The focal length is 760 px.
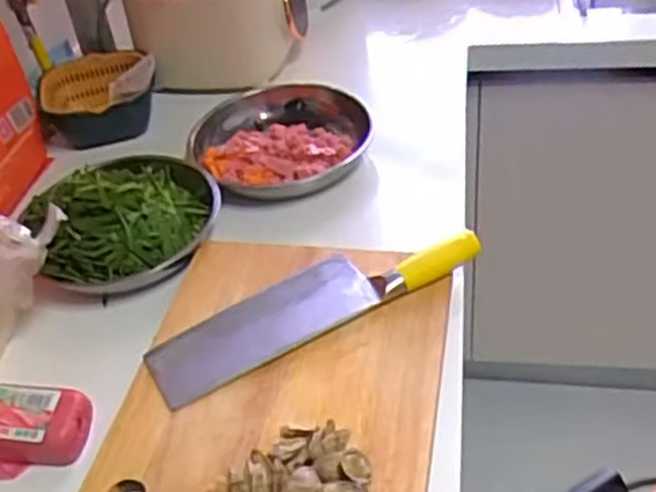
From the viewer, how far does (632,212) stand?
124.7cm

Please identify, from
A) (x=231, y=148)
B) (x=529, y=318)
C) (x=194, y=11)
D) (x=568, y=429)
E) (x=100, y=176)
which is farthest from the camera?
(x=568, y=429)

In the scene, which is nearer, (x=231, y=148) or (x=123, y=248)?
(x=123, y=248)

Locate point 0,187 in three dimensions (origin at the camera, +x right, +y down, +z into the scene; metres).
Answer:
(-0.375, -0.067, 0.870)

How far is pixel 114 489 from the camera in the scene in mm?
579

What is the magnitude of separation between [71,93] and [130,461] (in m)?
0.619

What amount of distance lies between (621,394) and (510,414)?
24.7 cm

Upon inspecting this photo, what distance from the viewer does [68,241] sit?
75.8 cm

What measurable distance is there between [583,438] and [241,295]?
125.7 centimetres

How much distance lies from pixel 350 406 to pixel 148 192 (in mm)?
352

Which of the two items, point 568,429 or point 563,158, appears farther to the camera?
point 568,429

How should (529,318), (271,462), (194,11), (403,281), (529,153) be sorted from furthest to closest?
1. (529,318)
2. (529,153)
3. (194,11)
4. (403,281)
5. (271,462)

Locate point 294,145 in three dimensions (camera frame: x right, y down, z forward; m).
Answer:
(-0.039, -0.117, 0.890)

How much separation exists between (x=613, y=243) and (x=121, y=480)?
970 mm

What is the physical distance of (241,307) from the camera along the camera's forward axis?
697mm

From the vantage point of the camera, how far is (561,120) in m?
1.149

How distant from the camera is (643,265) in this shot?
1.333 metres

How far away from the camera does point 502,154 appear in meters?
1.160

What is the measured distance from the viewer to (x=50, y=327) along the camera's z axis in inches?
30.55

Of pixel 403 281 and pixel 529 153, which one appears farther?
pixel 529 153

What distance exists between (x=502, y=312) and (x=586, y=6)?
537 millimetres

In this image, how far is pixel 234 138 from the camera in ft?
3.018

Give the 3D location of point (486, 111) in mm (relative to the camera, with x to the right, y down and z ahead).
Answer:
(237, -202, 1152)
